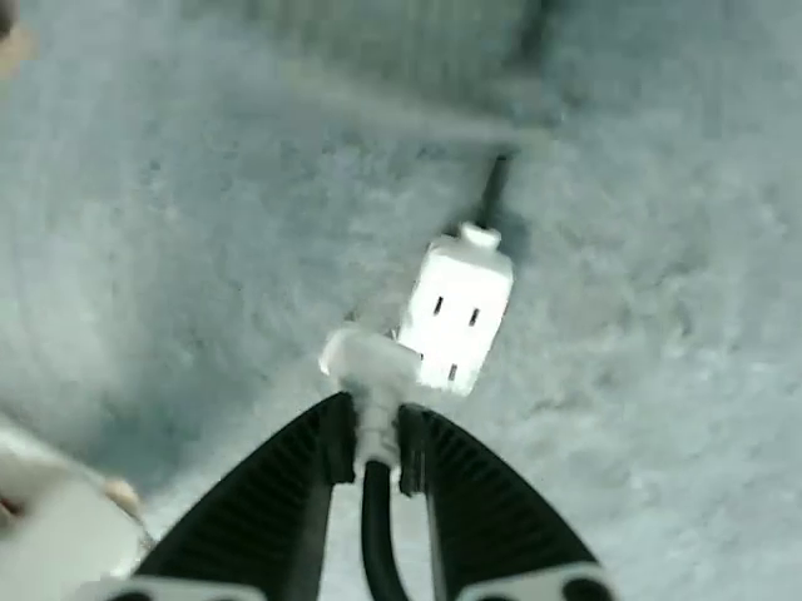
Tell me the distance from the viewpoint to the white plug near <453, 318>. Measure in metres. 0.184 metres.
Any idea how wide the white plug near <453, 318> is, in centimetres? 3.1 centimetres.
